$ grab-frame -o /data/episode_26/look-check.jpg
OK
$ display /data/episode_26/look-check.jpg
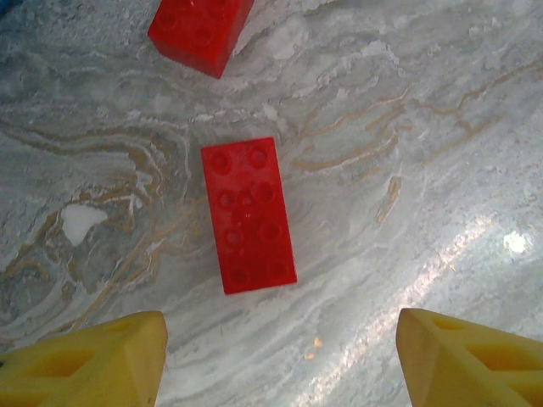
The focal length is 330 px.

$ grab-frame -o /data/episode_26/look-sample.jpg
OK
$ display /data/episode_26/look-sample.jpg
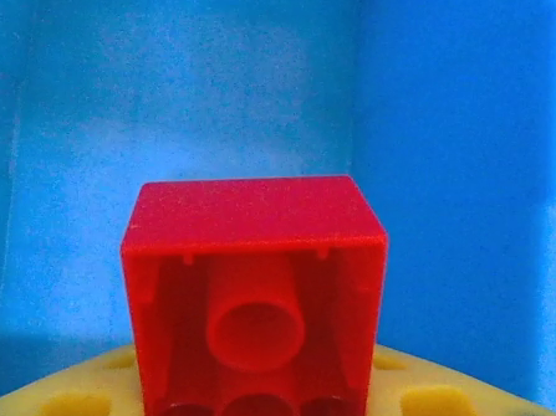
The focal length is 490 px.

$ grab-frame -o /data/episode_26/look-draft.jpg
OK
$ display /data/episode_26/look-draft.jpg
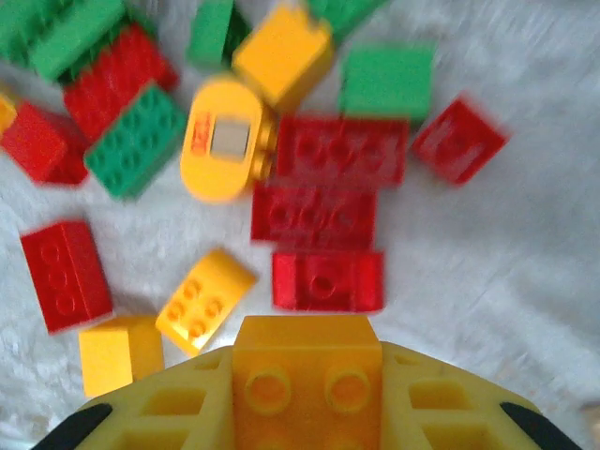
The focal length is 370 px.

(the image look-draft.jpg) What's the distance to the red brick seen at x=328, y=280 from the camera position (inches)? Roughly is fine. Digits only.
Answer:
7
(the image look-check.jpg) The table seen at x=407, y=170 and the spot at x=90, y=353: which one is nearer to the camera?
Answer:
spot at x=90, y=353
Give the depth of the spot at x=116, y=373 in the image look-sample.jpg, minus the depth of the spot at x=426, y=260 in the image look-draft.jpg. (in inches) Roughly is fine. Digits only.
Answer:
-5
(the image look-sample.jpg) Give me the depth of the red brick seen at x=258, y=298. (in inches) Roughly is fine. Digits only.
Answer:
2
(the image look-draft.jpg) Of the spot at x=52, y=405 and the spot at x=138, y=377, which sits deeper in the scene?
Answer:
spot at x=52, y=405
